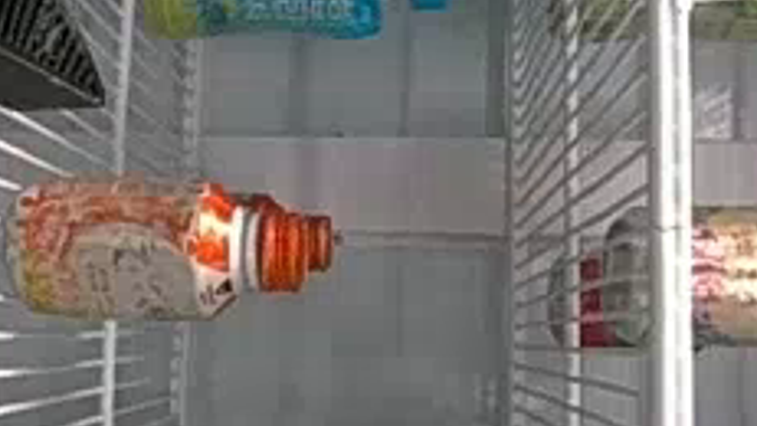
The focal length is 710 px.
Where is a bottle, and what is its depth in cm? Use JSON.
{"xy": [129, 247], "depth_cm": 31.0}
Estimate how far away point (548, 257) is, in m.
0.579
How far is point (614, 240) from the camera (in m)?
0.331
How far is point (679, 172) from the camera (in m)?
0.268
